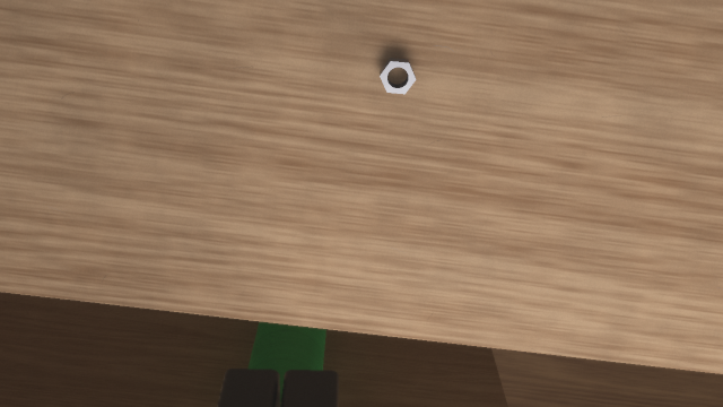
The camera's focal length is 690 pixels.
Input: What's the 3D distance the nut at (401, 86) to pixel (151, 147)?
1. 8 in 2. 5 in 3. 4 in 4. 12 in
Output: 2.
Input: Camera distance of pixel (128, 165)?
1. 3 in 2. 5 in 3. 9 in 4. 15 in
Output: 4.
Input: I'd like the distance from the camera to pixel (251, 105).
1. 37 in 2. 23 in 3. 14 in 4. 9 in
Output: 3.
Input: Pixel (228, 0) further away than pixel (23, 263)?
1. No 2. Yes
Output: 1.
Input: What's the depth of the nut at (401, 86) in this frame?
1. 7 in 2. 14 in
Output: 2.
